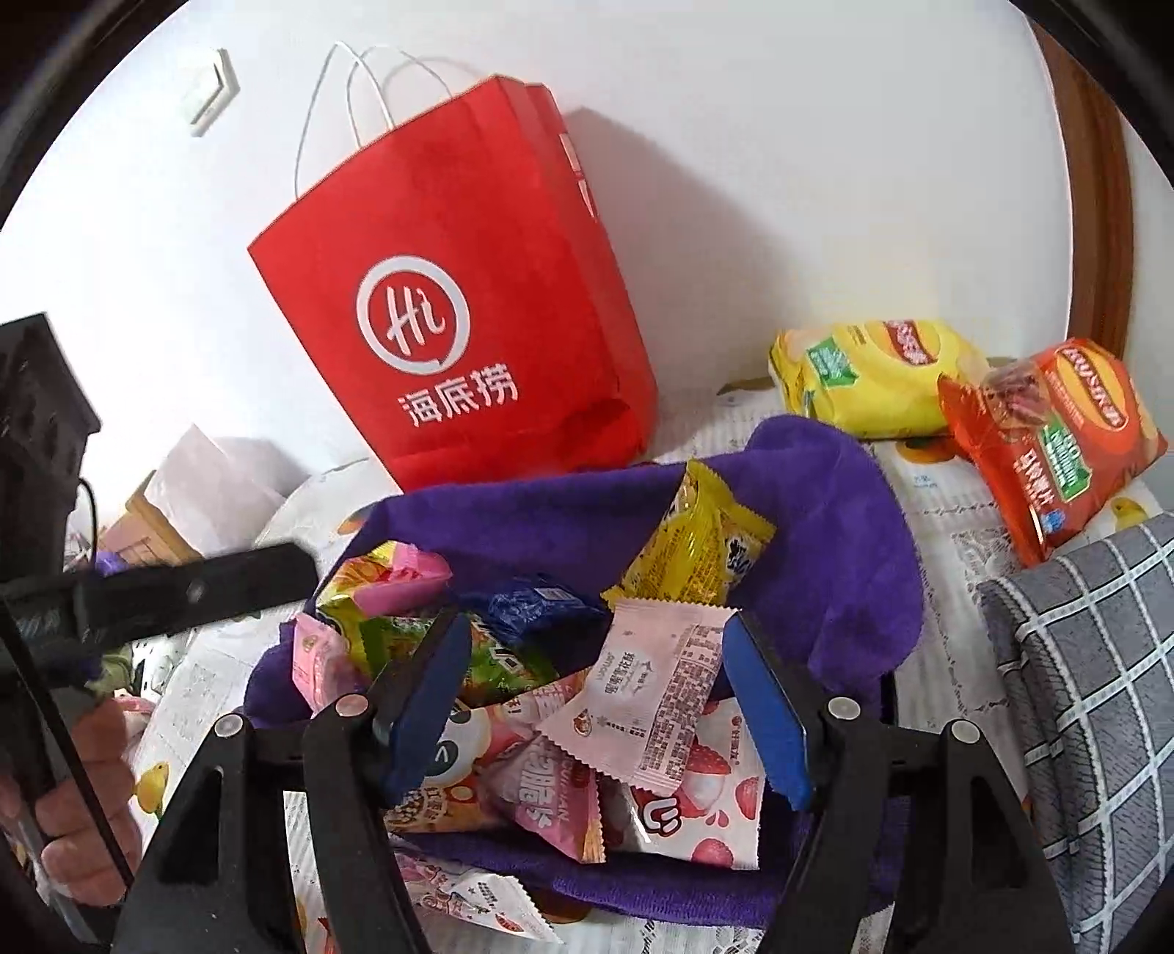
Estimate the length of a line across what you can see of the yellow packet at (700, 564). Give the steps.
Physical size ≈ 4.0 cm
Opposite edges: (653, 533), (732, 585)
Apparent size = √((732 − 653)² + (585 − 533)²) = 95 px
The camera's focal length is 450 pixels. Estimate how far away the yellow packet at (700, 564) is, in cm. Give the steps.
Depth = focal length × physical size / apparent size = 450 × 4.0 / 95 = 18.9 cm
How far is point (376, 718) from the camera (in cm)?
6.8
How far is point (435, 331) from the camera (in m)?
0.26
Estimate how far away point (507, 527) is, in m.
0.28
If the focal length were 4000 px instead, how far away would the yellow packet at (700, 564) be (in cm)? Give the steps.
Depth = focal length × physical size / apparent size = 4000 × 4.0 / 95 = 168.4 cm
